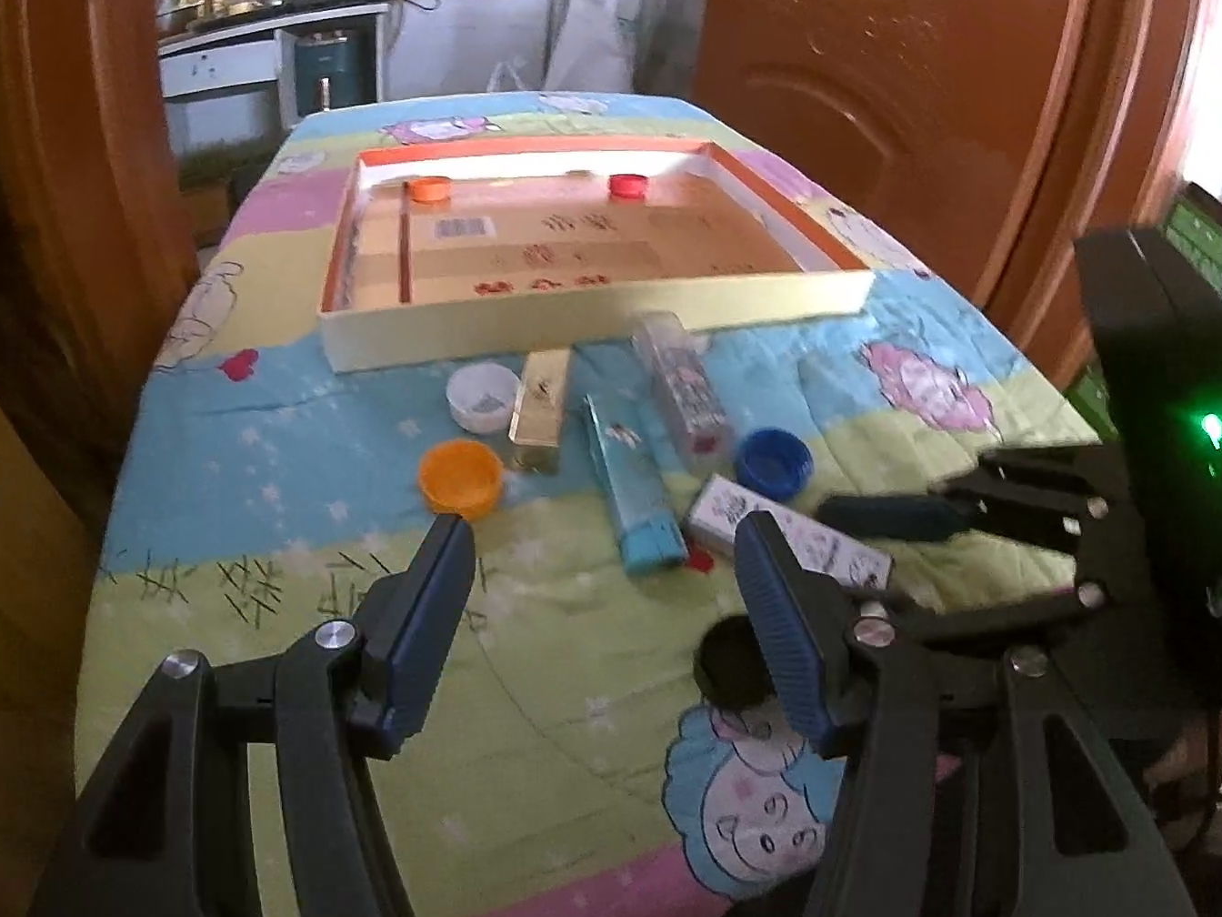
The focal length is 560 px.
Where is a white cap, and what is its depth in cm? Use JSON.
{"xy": [479, 388], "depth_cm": 22.3}
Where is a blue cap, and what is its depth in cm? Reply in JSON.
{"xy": [773, 458], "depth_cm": 21.8}
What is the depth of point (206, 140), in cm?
150.3
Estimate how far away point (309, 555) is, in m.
0.17
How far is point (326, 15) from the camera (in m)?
1.20
